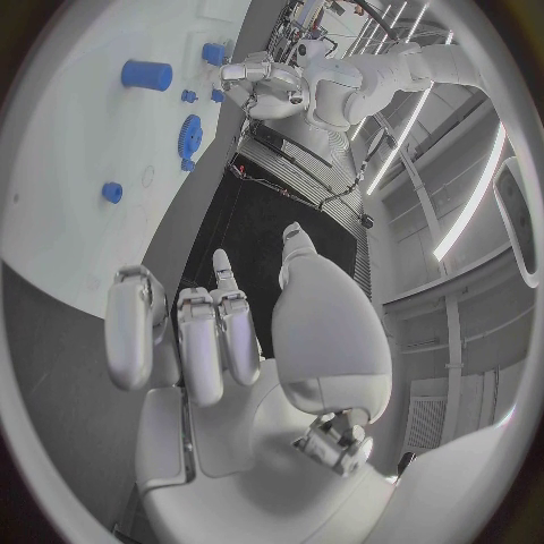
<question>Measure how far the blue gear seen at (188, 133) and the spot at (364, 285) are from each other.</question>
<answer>Around 193.4 centimeters, point to point.</answer>
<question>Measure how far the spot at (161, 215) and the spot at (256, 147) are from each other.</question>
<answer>Around 127.9 centimeters, point to point.</answer>
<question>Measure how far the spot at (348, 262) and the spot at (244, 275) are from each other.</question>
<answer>Around 100.1 centimeters, point to point.</answer>
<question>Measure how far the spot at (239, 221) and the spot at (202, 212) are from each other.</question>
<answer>Around 43.7 centimeters, point to point.</answer>
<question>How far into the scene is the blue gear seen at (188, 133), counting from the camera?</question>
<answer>It's roughly 17.7 centimeters from the lens.</answer>
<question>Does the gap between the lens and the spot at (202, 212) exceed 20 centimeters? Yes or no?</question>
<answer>yes</answer>
